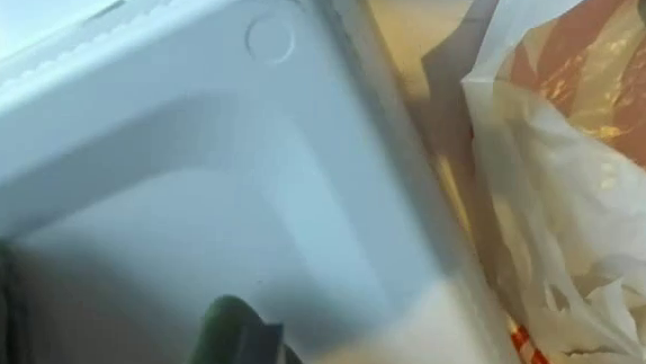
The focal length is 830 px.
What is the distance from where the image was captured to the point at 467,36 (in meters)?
0.400

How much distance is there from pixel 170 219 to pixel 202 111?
0.039 m

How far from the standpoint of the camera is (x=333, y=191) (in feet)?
0.829

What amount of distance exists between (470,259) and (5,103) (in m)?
0.175

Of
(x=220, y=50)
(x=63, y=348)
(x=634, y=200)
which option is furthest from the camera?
(x=634, y=200)

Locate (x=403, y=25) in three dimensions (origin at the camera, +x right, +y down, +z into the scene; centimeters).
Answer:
(3.9, -7.4, 39.9)

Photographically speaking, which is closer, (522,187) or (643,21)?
(522,187)

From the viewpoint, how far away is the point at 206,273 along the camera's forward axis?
0.268 metres

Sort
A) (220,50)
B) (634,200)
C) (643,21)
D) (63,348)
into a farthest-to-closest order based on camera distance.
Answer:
(643,21)
(634,200)
(63,348)
(220,50)

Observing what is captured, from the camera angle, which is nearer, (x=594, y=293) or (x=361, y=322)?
(x=361, y=322)

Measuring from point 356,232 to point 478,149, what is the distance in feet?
0.375

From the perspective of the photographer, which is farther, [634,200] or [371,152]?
[634,200]

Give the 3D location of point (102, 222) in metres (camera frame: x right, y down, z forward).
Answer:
(-0.069, 0.013, 0.263)

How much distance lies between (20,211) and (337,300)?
10.3 centimetres

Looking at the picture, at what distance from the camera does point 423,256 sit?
10.21 inches

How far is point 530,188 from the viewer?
32.8 cm

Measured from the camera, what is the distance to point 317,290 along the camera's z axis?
0.268m

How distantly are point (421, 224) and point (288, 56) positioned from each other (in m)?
0.066

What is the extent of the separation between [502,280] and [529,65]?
0.336ft

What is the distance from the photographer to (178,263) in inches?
10.53

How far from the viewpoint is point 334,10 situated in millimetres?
241

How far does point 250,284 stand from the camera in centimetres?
26.9

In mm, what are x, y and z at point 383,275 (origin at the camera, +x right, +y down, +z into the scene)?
(19, 30, 262)
